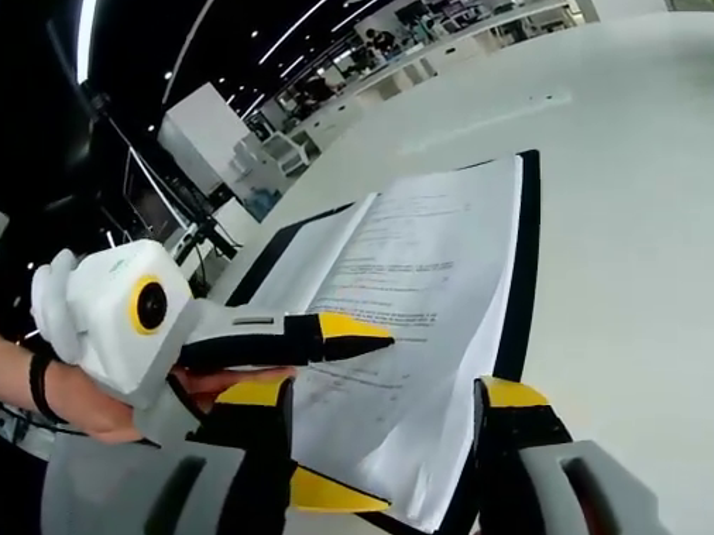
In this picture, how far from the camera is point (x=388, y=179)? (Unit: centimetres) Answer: 41.1
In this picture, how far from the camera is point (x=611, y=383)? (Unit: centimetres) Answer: 9.1
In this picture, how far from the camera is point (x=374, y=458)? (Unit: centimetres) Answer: 13.3
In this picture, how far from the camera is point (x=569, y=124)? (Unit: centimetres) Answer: 22.8
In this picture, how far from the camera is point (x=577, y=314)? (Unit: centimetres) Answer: 12.5
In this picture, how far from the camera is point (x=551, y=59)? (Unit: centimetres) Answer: 38.0
